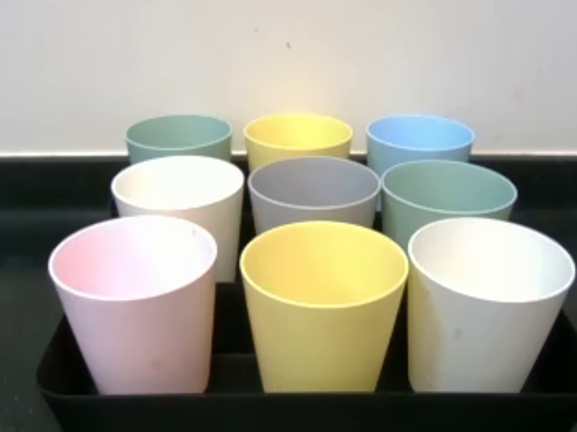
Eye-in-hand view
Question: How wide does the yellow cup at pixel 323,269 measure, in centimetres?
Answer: About 6.2 cm

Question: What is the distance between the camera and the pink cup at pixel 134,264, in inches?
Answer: About 12.1 in

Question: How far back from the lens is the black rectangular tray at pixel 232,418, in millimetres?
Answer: About 271 mm

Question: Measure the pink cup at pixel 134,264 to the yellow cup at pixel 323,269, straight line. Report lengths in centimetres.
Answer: About 9.6 cm

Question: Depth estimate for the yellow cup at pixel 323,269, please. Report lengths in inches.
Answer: About 11.7 in

